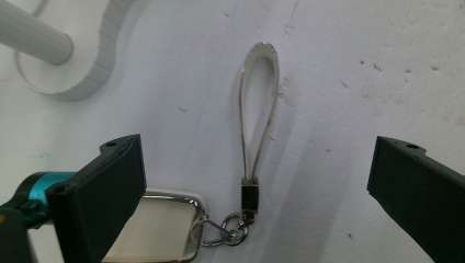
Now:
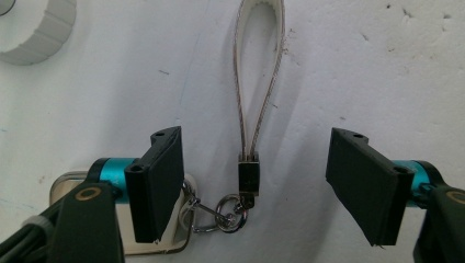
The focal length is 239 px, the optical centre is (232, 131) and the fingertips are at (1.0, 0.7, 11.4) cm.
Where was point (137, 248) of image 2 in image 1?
[147, 258]
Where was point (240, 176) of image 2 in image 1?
[243, 197]
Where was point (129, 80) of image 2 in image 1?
[154, 115]
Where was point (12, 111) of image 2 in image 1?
[56, 138]
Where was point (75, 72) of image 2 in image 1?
[109, 108]
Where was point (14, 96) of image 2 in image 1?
[59, 126]
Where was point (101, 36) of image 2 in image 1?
[133, 80]
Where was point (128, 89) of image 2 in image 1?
[152, 122]
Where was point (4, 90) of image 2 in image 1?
[52, 121]
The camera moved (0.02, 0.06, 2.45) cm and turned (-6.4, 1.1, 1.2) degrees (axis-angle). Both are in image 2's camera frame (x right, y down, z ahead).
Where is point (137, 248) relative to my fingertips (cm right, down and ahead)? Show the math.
Same point in image 1: (147, 258)
Lens distortion: small
Corrected for the turn = (147, 258) rotated by (6.4, -1.1, -1.2) degrees = (149, 228)
Shift in y = 228 - 248 = -20 px
Pixels from centre = 228 - 131 = 97 px
Depth = (focal length * move down - pixels from centre * move ahead) / shift = (239 * 0.06 - 97 * 2.45) / (-20) = (14.34 - 237.65) / (-20) = -223.31 / (-20) = 11.2 cm
Right of the camera = (x - centre x) * depth / focal length = (137 - 232) * 11.2 / 239 = -4.5 cm
Down from the camera = (y - centre y) * depth / focal length = (248 - 131) * 11.2 / 239 = 5.5 cm
From the fingertips = (right, down, depth) - fingertips = (-4.5, 5.5, 11.2) - (1.0, 0.7, 11.4) = (-5.5, 4.8, -0.2) cm
Would the fingertips close on that exact spot? no
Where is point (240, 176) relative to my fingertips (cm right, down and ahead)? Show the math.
Same point in image 1: (243, 197)
Lens distortion: small
Corrected for the turn = (243, 197) rotated by (6.4, -1.1, -1.2) degrees = (239, 169)
Shift in y = 169 - 176 = -7 px, too small to triangulate
Depth by eye ~ 10.3 cm
Right of the camera = (x - centre x) * depth / focal length = (240 - 232) * 10.3 / 239 = 0.3 cm
Down from the camera = (y - centre y) * depth / focal length = (176 - 131) * 10.3 / 239 = 1.9 cm
From the fingertips = (right, down, depth) - fingertips = (0.3, 1.9, 10.3) - (1.0, 0.7, 11.4) = (-0.7, 1.2, -1.1) cm
Would the fingertips close on that exact spot? yes
